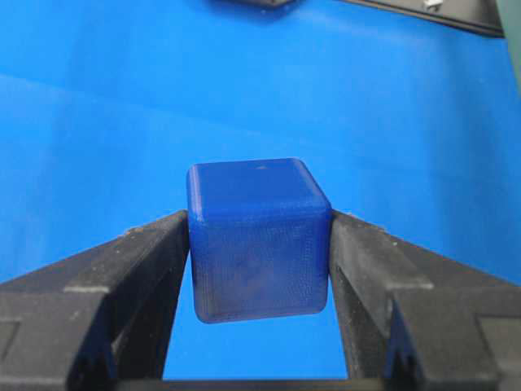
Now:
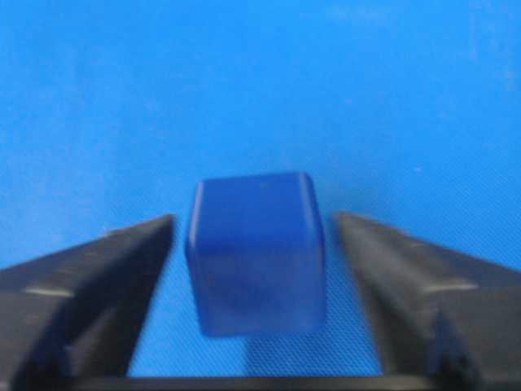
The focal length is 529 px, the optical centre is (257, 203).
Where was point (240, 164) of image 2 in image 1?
hidden
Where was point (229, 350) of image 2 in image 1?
[180, 329]
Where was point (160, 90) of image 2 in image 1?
[152, 205]
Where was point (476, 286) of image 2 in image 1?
on the gripper
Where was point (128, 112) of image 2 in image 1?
[135, 213]
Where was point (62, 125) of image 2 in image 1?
[100, 215]
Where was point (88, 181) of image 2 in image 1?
hidden
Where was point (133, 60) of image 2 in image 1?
[138, 188]
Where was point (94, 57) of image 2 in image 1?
[117, 183]
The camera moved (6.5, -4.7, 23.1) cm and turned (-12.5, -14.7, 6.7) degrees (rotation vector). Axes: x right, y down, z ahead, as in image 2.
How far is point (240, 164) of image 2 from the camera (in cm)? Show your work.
Match in image 1: hidden, so can't triangulate
Estimated depth: about 21.7 cm
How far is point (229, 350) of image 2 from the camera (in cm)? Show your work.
Match in image 1: (180, 329)
Lens distortion: small
With the camera's turn undone = (180, 329) rotated by (12.5, 14.7, -6.7) degrees = (325, 211)
Parallax in y = 211 - 350 = -139 px
Pixels from centre = 211 - 203 = 8 px
Depth = (focal length * move down - pixels from centre * move ahead) / parallax = (529 * (-4.7) - 8 * 23.1) / (-139) = (-2486.3 - 184.8) / (-139) = -2671.1 / (-139) = 19.2 cm
